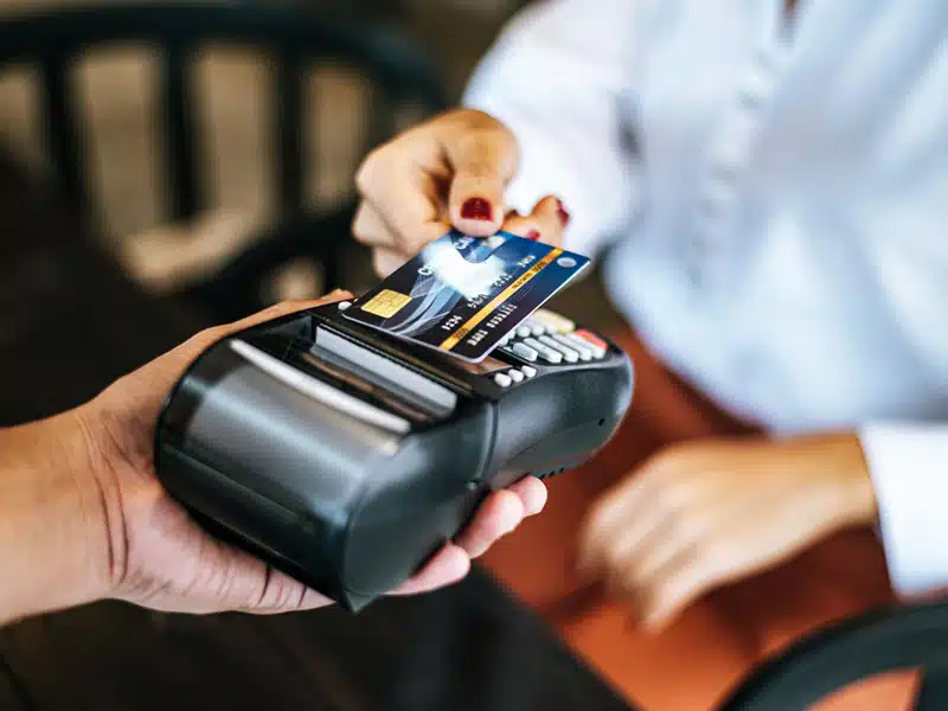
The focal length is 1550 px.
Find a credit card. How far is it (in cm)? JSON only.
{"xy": [466, 292], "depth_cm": 57.5}
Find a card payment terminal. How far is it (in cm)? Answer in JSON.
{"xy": [376, 437], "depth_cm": 50.3}
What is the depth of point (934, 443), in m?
0.821
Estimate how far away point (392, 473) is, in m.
0.503
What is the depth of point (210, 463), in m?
0.526
